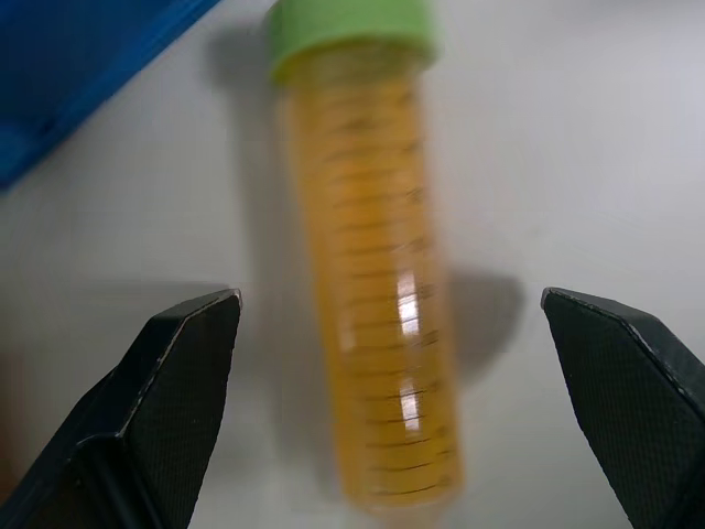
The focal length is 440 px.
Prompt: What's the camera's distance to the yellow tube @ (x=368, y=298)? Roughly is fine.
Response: 4 in

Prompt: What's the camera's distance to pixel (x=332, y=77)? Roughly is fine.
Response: 4 in

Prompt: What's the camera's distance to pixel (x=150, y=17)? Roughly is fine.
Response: 4 in

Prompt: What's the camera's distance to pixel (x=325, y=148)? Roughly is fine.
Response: 4 in

